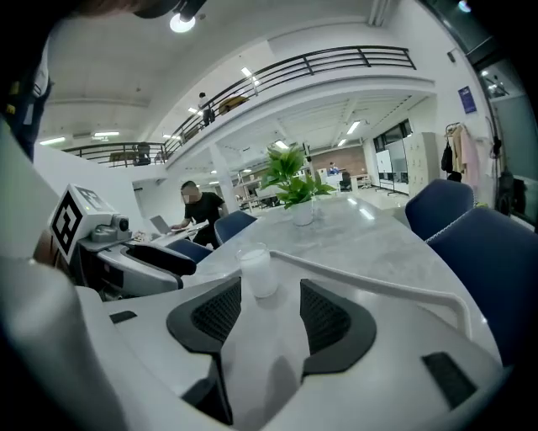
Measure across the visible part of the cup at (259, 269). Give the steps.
True size ≈ 4.9 cm
Endpoints: (242, 274), (272, 266)
Size in pixels = √((272 − 242)² + (274 − 266)²) = 31 px
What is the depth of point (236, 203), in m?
3.13
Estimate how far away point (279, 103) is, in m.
1.97
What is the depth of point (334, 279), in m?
0.18
